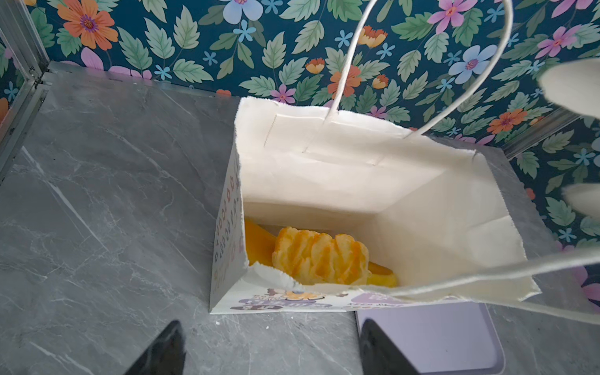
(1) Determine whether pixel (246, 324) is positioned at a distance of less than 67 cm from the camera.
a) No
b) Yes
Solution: b
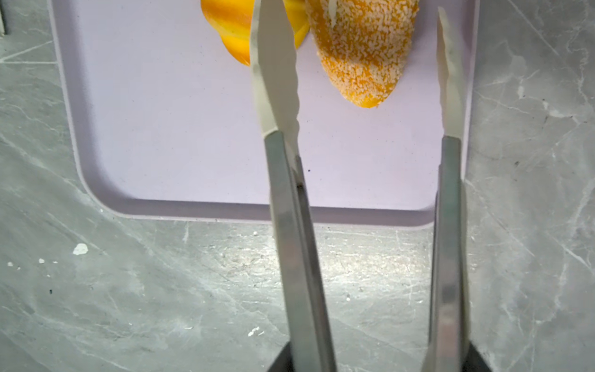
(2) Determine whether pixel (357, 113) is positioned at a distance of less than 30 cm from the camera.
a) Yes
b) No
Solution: a
